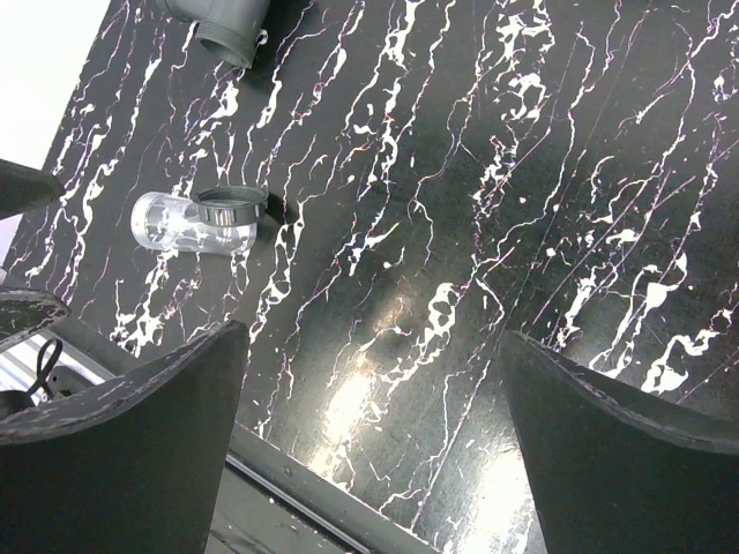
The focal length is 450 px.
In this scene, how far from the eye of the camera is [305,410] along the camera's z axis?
0.413 m

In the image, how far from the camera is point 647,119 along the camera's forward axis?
347 mm

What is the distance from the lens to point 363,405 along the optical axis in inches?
15.59

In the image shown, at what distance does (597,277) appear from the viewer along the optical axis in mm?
346

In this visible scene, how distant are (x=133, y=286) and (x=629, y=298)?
48.4 centimetres

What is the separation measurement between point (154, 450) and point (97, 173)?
21.63 inches

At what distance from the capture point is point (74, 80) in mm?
565

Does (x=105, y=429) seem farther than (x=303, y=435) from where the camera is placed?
No

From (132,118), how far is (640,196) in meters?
0.534

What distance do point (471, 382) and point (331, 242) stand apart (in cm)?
17.6

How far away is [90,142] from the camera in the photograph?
54.2cm

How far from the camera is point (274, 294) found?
1.432 feet

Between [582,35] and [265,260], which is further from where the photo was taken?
[265,260]

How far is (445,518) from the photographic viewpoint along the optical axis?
1.192 feet

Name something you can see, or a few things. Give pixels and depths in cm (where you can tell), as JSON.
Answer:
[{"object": "dark grey elbow fitting", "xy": [225, 28], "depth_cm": 42.9}, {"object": "clear connector", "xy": [198, 221]}]

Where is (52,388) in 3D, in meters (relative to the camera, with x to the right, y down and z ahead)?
(-0.362, 0.120, 0.503)

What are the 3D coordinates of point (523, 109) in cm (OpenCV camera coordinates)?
(12.6, -14.6, 37.9)

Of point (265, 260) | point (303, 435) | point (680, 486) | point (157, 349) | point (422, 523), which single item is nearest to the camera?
point (680, 486)
